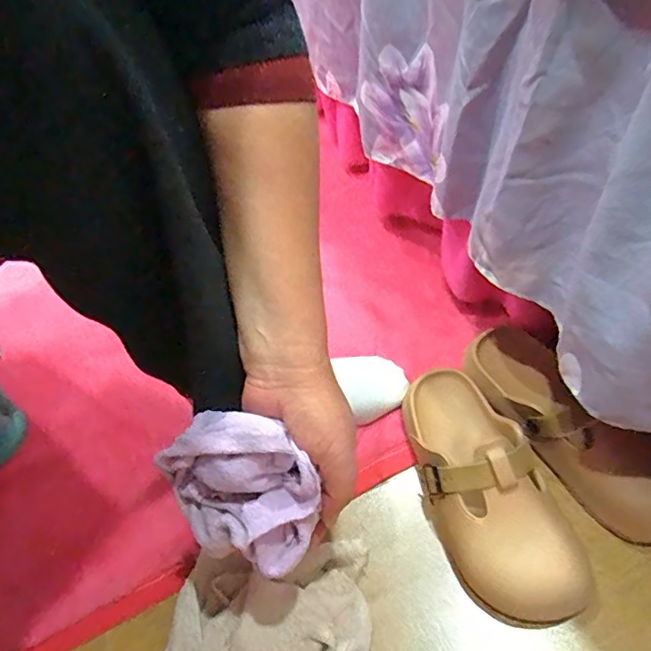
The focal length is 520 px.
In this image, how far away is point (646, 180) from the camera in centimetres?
30.7

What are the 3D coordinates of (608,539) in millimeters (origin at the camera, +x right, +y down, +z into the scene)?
(260, 197, 442)

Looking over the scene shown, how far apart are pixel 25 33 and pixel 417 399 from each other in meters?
0.41

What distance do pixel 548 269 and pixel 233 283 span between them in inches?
10.26

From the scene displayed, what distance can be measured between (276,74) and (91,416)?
17.34 inches

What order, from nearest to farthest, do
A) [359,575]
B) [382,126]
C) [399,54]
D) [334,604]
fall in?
1. [334,604]
2. [359,575]
3. [399,54]
4. [382,126]

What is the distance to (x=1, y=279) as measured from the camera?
725mm

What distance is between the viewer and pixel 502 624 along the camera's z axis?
16.41 inches

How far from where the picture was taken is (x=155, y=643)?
1.448ft

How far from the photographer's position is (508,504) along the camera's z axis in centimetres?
42.1

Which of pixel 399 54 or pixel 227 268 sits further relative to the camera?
pixel 399 54

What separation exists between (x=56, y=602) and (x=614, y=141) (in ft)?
1.93

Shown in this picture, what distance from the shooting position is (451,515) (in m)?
0.44

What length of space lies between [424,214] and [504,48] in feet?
1.01

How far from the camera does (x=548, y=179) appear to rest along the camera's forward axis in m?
0.39

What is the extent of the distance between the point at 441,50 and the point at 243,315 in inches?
13.04

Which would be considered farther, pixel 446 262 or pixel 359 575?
pixel 446 262

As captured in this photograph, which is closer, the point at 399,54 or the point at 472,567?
the point at 472,567

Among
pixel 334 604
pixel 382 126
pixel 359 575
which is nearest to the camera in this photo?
pixel 334 604

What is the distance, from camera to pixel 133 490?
53.3 centimetres

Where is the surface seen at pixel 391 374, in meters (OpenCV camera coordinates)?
(0.074, 0.055, 0.569)

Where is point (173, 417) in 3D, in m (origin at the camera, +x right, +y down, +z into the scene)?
(-0.162, 0.102, 0.568)

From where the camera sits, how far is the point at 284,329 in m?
0.33
